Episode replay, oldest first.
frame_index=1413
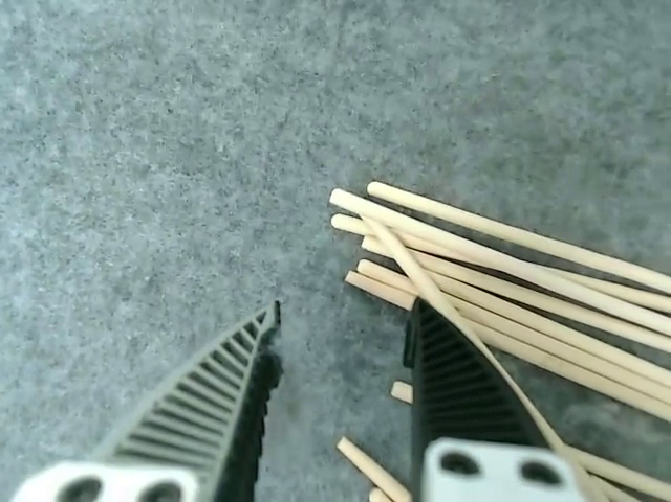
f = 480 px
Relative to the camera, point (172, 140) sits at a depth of 16.1 centimetres.
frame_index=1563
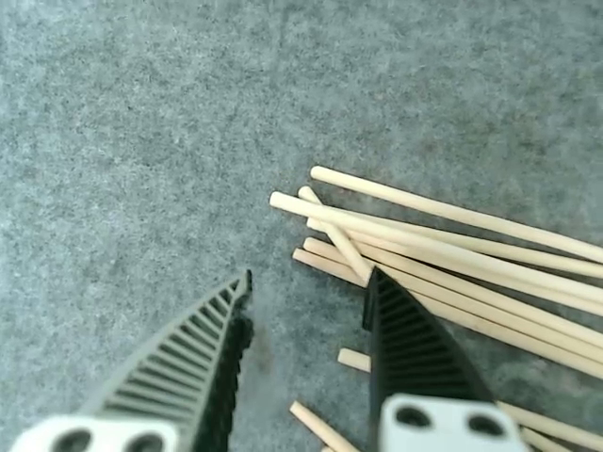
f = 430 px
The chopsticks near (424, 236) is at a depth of 14.7 centimetres.
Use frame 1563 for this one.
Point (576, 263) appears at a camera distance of 14.7 centimetres.
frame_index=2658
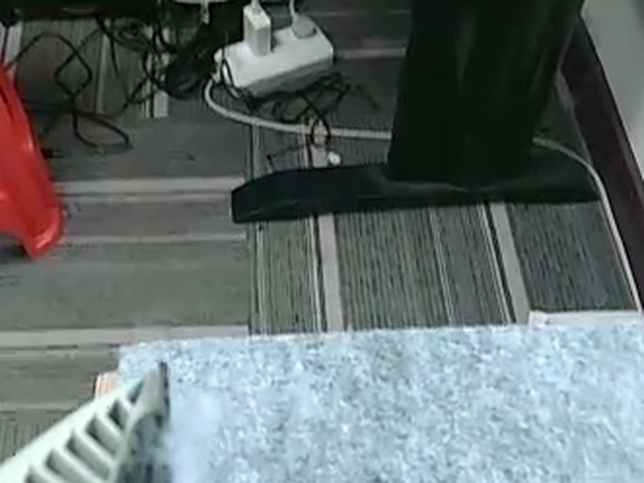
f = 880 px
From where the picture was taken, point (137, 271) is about 106.6 centimetres away.
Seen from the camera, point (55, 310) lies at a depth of 103.7 centimetres.
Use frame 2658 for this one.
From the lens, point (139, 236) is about 108.5 centimetres away.
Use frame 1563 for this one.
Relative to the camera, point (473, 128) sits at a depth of 16.0 centimetres.
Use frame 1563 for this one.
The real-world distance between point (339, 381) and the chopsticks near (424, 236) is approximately 6.0 centimetres.
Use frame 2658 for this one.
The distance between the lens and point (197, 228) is 109.8 centimetres.
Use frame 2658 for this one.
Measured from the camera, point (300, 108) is 121.7 centimetres away.
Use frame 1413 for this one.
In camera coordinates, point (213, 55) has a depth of 16.2 centimetres.
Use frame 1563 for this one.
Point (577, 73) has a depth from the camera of 16.0 centimetres.
